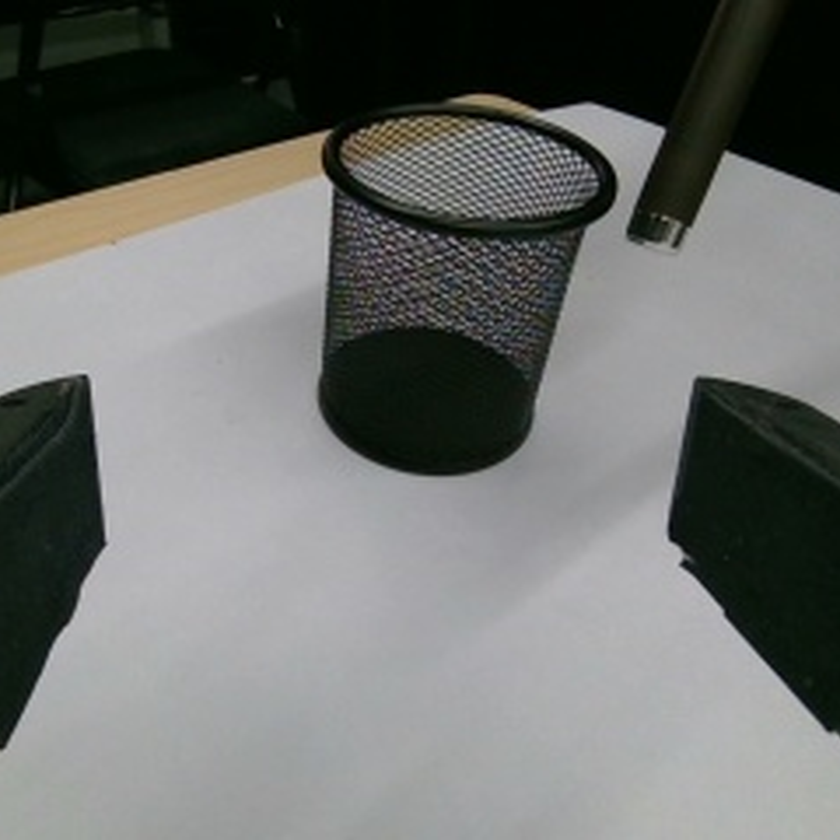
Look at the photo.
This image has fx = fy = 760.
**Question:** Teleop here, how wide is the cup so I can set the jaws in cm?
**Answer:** 7.5 centimetres.

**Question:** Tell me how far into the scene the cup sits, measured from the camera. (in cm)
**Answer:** 27.8 centimetres.

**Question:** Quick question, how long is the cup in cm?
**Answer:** 12.7 centimetres.

